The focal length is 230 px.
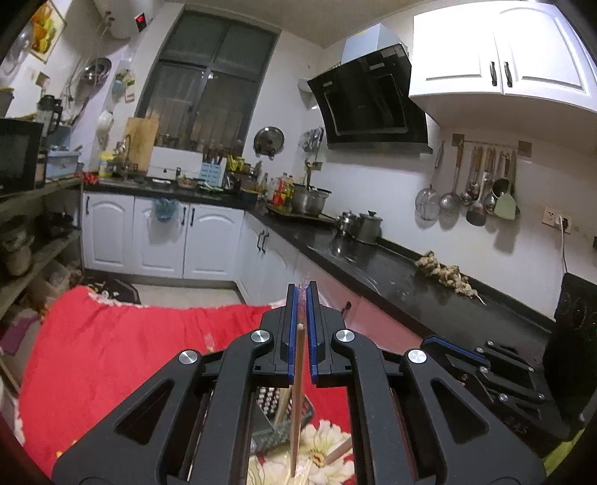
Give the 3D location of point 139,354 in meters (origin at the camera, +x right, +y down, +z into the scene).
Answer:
(-0.321, 0.238, 0.337)

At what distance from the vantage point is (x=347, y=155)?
1.599 m

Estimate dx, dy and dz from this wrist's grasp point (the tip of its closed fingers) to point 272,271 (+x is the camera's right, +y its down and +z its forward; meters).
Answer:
(-0.131, 0.140, 1.059)

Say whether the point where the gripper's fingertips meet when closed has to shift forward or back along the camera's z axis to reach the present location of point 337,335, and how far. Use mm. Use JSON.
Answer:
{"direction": "back", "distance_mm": 53}

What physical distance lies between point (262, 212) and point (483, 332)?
1.311 metres

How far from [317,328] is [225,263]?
1.741 meters

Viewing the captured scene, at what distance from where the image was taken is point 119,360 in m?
0.296

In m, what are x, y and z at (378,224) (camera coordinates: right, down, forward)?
(0.444, -0.072, 1.224)

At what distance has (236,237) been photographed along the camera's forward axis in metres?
1.684

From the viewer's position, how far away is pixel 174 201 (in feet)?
4.499

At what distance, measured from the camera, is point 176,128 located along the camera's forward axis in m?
1.775

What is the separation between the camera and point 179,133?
1.798 metres

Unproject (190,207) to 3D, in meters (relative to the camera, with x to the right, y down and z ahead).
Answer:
(-0.744, -0.204, 1.463)

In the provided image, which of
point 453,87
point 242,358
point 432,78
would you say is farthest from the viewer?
point 432,78

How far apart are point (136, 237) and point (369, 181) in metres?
1.636

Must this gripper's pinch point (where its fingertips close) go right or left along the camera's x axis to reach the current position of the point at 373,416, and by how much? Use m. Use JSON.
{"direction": "right", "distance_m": 0.020}

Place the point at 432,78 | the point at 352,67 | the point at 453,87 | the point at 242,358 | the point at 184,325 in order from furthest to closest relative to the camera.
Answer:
the point at 352,67 → the point at 432,78 → the point at 453,87 → the point at 184,325 → the point at 242,358

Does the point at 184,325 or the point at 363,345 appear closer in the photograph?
the point at 363,345

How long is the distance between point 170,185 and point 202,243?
0.555 meters

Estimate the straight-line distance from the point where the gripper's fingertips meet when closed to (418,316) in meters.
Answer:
0.461

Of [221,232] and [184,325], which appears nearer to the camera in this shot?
[184,325]

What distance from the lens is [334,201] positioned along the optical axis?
168.1 centimetres

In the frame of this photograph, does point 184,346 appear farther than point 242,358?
Yes

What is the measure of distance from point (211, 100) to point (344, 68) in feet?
4.610

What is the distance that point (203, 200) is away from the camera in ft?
4.912

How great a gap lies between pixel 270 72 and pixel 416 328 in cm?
244.3

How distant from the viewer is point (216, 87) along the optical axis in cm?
182.1
